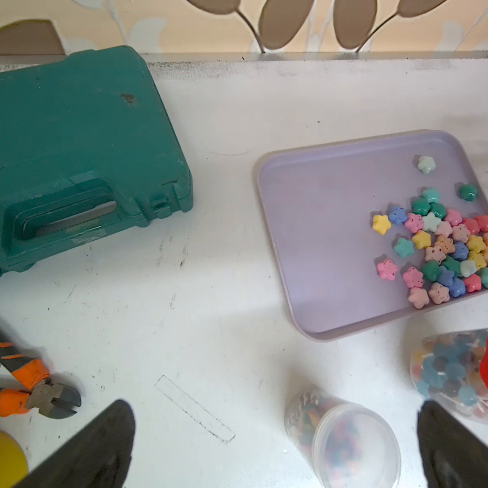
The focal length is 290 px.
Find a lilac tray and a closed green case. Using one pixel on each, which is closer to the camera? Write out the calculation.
Lilac tray: pixel (267, 212), depth: about 34.6 cm
Closed green case: pixel (23, 154), depth: about 26.6 cm
Depths: 26.6 < 34.6
Closer to the camera: closed green case
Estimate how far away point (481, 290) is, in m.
0.36
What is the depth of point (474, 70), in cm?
48.4
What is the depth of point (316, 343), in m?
0.31
